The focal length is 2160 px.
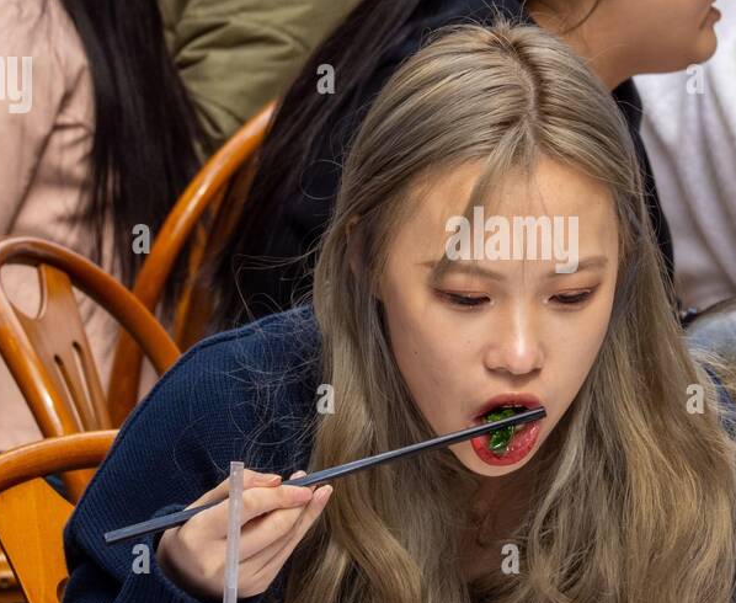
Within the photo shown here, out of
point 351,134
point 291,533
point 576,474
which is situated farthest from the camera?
point 351,134

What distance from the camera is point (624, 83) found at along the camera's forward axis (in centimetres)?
309

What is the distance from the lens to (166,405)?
1804 millimetres

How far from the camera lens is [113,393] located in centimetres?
318

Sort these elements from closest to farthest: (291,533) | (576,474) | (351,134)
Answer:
(291,533) → (576,474) → (351,134)

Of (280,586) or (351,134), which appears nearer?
(280,586)

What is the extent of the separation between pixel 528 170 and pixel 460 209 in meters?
0.06

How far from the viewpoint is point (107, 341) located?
11.1 ft

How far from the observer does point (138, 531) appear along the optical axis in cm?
146

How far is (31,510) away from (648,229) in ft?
2.30

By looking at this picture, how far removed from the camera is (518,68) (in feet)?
5.91

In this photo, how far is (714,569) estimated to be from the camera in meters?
1.75

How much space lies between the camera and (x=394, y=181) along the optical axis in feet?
5.76

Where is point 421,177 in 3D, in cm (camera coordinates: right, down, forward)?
(4, -10, 174)

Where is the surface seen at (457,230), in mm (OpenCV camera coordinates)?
(70, -55, 1696)

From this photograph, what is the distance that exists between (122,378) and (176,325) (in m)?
0.16

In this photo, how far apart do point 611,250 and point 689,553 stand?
257mm

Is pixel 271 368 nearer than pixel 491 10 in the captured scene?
Yes

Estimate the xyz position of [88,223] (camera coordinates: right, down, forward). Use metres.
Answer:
(-0.42, -0.12, 3.28)

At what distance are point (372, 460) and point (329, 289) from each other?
1.25 feet

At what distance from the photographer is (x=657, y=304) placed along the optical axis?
184cm

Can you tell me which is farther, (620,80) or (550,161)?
(620,80)

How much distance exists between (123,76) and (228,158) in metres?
0.20
